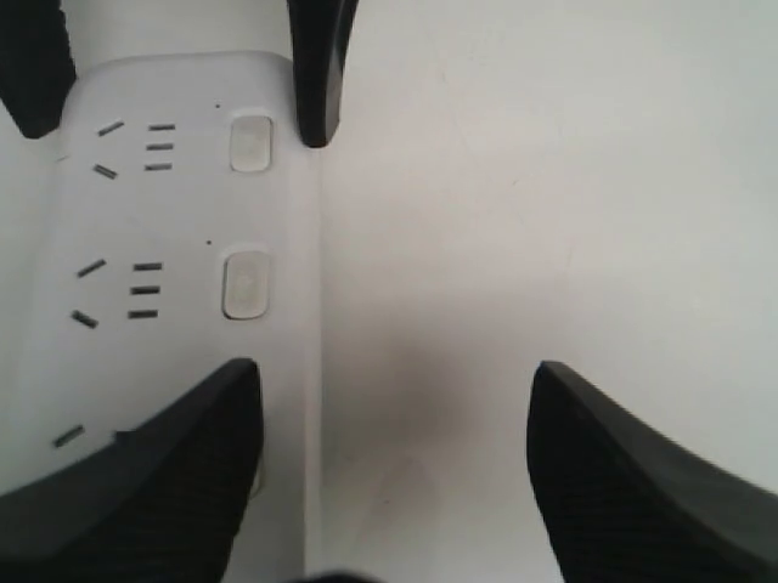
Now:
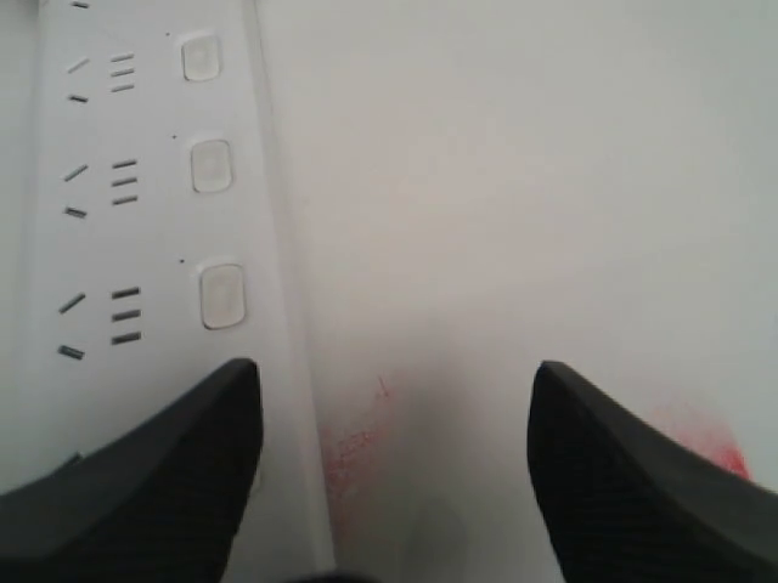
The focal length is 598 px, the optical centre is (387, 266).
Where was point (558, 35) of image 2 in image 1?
[676, 273]
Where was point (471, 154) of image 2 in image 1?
hidden
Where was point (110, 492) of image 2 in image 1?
on the gripper
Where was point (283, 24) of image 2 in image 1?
[347, 198]
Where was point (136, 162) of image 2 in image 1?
hidden
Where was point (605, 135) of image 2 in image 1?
[718, 429]
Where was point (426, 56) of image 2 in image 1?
[513, 273]
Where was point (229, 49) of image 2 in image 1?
[281, 272]
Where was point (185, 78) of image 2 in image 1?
[223, 310]
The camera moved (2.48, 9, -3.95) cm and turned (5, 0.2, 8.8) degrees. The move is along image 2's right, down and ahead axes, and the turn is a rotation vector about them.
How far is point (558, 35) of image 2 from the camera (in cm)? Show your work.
Match in image 1: (676, 273)
Lens distortion: small
With the camera's turn undone = (676, 273) rotated by (-5, -0.2, -8.8) degrees = (676, 281)
Parallax in y = 281 - 35 = 246 px
Pixels from centre = 281 - 266 = 15 px
Depth = (focal length * move down - pixels from centre * move ahead) / parallax = (598 * 9 - 15 * (-3.95)) / 246 = (5382 - (-59.25)) / 246 = 5441.25 / 246 = 22.1 cm
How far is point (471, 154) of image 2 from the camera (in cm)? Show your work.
Match in image 1: hidden, so can't triangulate
Depth: about 20.4 cm
